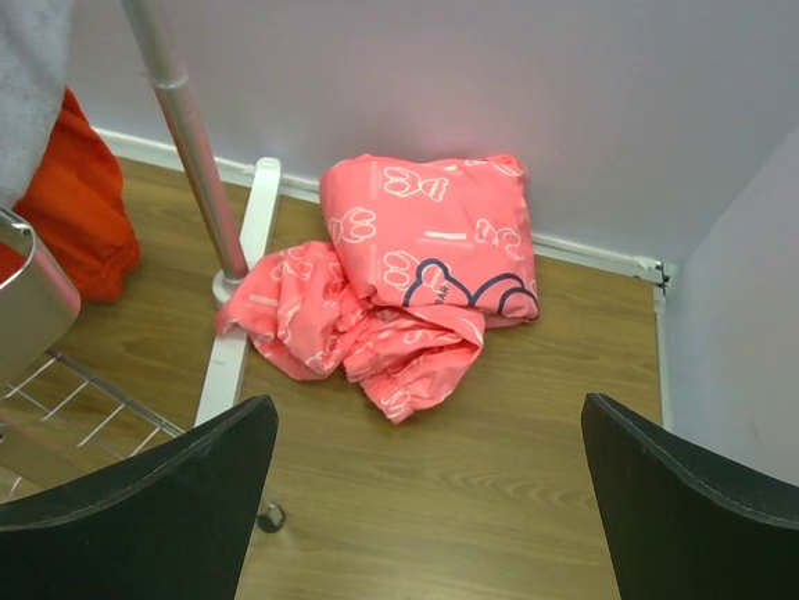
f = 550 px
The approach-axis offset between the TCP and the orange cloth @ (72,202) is 0.283 m.
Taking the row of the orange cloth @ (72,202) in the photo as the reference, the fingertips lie below it.
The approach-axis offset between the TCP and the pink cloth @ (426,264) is 0.322 m.
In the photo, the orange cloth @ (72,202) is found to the left of the gripper.
